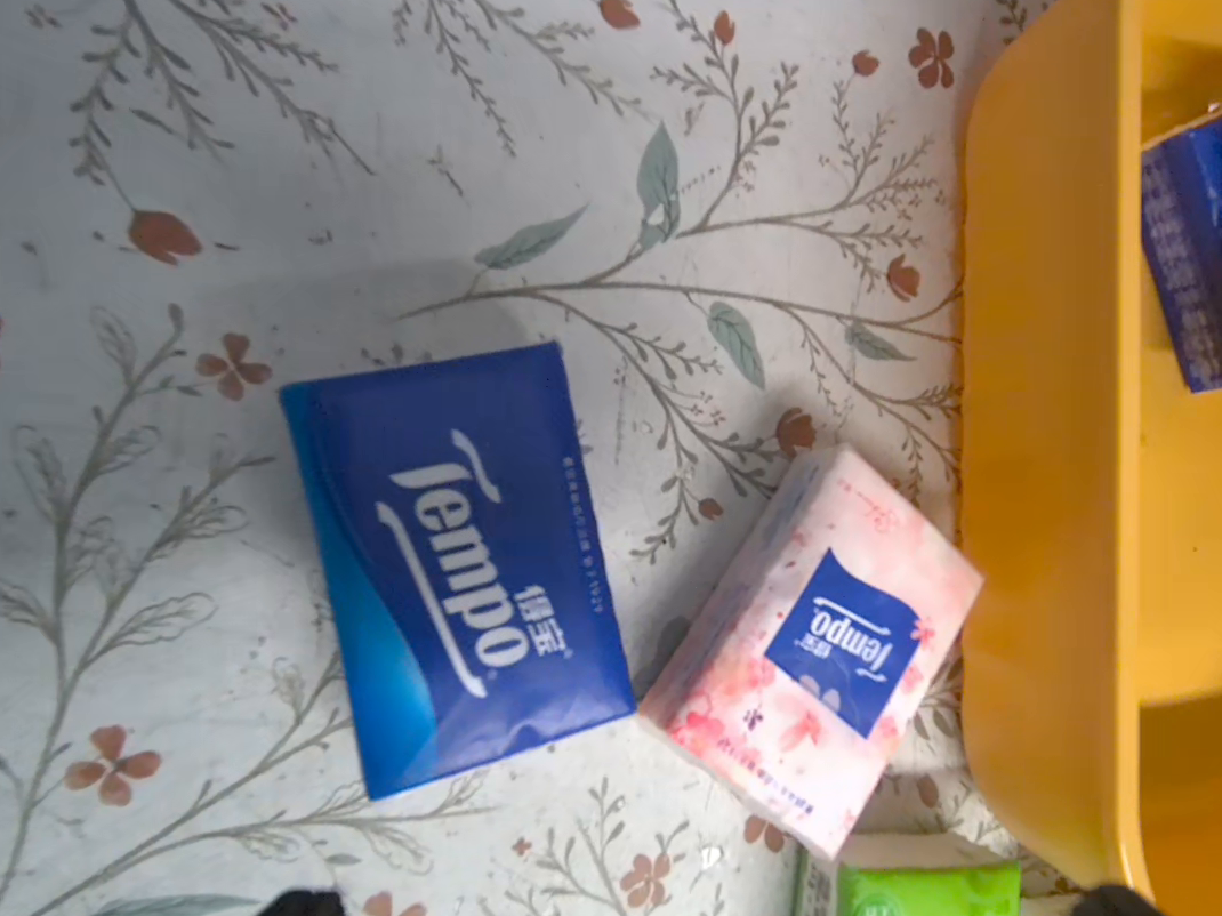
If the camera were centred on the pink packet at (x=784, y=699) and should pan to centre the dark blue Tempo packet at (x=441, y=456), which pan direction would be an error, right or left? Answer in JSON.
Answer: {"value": "right"}
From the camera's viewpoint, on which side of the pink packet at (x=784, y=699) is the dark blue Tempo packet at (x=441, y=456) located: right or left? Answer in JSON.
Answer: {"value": "left"}
